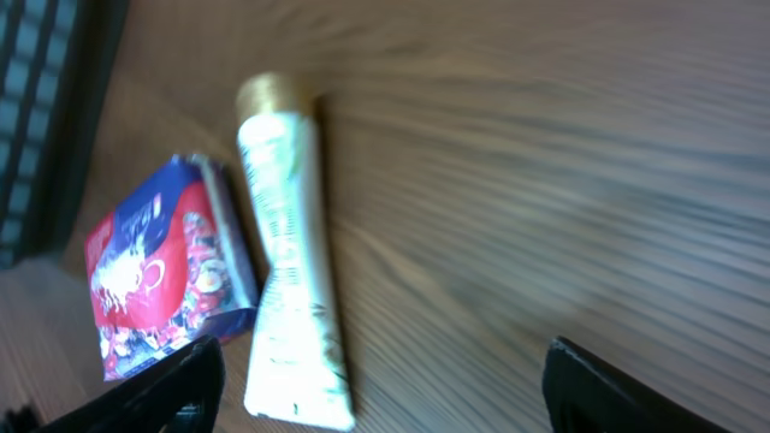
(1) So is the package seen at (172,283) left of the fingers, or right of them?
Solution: left
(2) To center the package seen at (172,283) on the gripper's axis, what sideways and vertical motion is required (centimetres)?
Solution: left by 13.2cm; down by 6.9cm
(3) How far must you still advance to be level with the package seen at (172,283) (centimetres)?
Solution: 13.1cm
